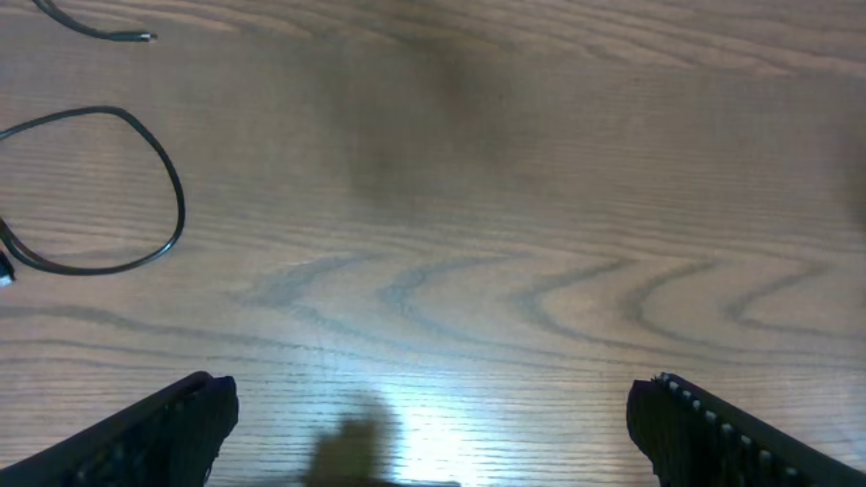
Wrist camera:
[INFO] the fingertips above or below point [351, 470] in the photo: above
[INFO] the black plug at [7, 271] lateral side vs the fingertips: left
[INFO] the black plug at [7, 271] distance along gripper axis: 215 millimetres
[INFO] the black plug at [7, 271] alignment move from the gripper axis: 324 millimetres left / 91 millimetres down
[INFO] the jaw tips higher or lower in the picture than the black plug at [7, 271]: lower
